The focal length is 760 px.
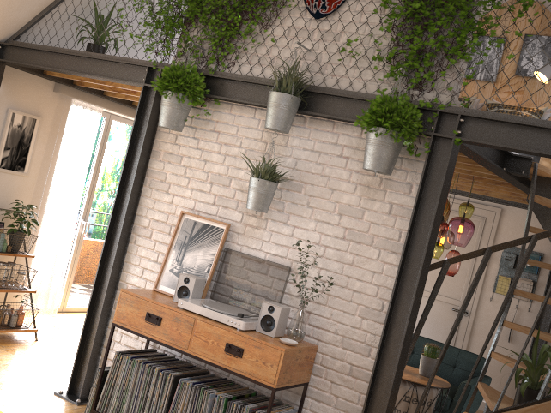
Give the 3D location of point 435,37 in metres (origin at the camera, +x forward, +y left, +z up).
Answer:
(4.50, -0.94, 1.00)

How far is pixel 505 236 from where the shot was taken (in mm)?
8906

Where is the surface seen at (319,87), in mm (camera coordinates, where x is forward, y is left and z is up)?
(4867, -281, 760)

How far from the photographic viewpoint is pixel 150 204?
5.47 metres

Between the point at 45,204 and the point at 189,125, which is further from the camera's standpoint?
the point at 45,204

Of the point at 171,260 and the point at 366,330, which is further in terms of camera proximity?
the point at 171,260

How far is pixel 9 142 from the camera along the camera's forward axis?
6.86m

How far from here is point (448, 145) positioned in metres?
4.42

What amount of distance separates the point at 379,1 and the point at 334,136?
0.89 m

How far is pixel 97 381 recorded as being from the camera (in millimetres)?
4962

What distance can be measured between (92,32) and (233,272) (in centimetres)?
279

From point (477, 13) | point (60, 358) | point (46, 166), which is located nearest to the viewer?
point (477, 13)

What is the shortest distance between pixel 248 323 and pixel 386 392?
2.92ft

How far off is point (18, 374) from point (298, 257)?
248cm

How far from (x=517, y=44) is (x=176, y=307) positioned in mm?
6065

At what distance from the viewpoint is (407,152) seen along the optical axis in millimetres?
4467

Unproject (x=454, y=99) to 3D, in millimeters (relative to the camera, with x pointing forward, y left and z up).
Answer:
(4498, -1047, 626)

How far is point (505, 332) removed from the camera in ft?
28.8

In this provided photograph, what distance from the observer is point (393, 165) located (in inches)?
174

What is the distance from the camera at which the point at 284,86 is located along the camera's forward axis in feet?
15.6

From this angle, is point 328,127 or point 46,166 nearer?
point 328,127

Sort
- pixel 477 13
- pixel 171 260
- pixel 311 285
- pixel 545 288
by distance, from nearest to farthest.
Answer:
pixel 477 13 < pixel 311 285 < pixel 171 260 < pixel 545 288

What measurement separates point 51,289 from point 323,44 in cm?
421
